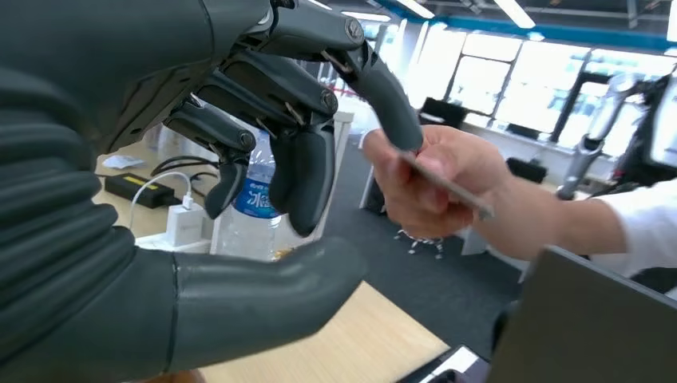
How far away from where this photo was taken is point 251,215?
15.31 inches
